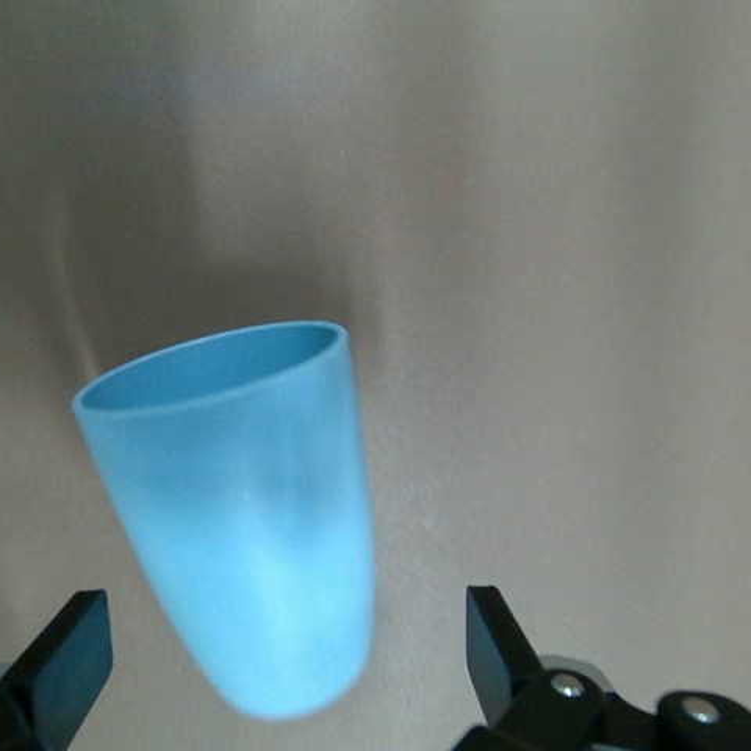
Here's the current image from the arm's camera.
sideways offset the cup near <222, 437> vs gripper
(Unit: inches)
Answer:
Just about 0.5 in left.
